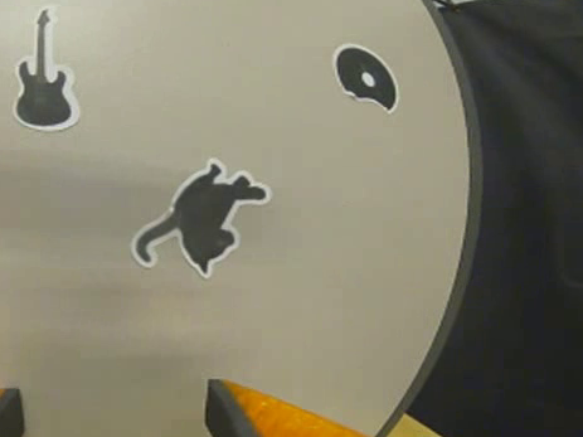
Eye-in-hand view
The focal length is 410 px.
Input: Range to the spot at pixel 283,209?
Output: Looking through the camera, the spot at pixel 283,209 is about 6.7 inches away.
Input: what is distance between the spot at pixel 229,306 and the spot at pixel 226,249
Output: The Euclidean distance from the spot at pixel 229,306 to the spot at pixel 226,249 measures 1.1 inches.
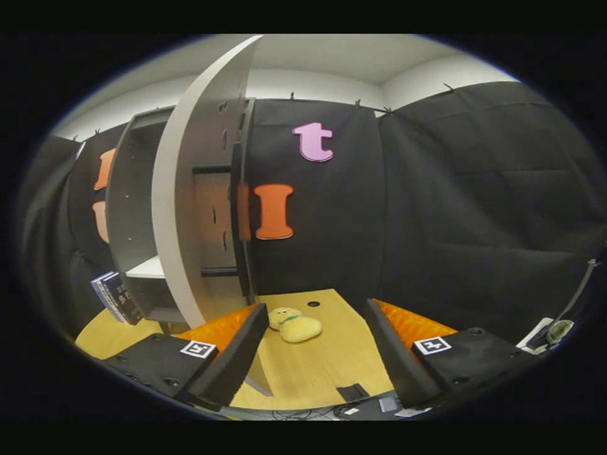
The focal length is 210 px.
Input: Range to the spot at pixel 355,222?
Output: Looking through the camera, the spot at pixel 355,222 is about 44.5 inches away.
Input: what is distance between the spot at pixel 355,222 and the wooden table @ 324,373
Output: The Euclidean distance from the spot at pixel 355,222 to the wooden table @ 324,373 measures 34.7 inches.
